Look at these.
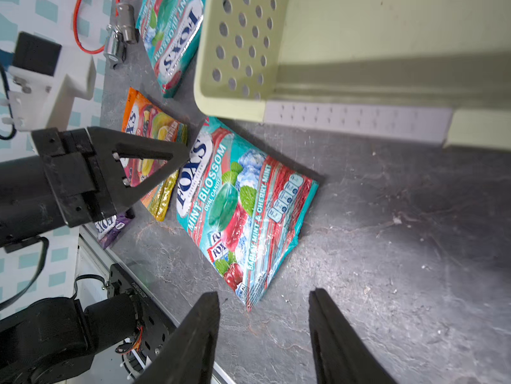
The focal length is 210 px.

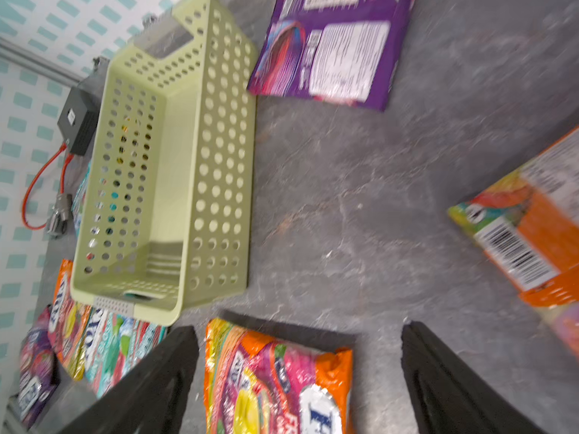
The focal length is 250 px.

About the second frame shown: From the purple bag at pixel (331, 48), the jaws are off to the left as seen in the photo.
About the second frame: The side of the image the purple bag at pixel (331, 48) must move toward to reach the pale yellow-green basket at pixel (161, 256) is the left.
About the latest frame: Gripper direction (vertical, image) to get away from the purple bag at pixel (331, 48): down.
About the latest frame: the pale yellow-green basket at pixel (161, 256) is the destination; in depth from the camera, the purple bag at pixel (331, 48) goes farther
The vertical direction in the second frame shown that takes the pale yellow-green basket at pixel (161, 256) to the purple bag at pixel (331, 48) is up.
